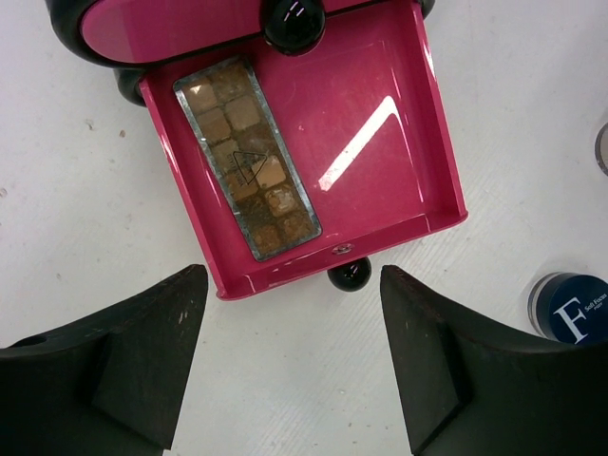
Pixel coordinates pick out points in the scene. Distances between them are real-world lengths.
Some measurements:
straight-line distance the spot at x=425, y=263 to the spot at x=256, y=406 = 18.7 centimeters
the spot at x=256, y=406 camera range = 31.0 centimeters
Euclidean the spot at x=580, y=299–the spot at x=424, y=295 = 27.6 centimeters
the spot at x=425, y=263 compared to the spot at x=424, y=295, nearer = the spot at x=424, y=295
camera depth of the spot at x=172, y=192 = 30.9 centimeters
